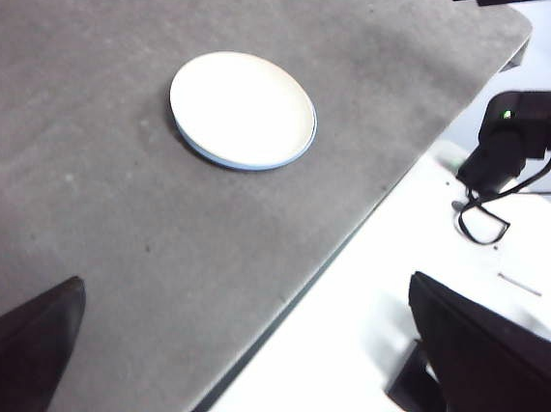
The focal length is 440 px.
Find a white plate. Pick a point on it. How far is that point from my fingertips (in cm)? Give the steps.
Where the fingertips would meet: pixel (252, 285), depth ≈ 12.3 cm
White plate: pixel (243, 112), depth ≈ 61.5 cm
Ahead = object depth - fingertip depth = 61.5 - 12.3 = 49.2 cm
Right of the fingertips ≈ -0.9 cm
Down from the fingertips ≈ -12.6 cm
Straight-line distance = √(ahead² + right² + down²) = √(49.2² + (-0.9)² + (-12.6)²) = 50.8 cm
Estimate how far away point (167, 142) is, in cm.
58.0
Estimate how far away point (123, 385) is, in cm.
41.3
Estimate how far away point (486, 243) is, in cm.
55.6
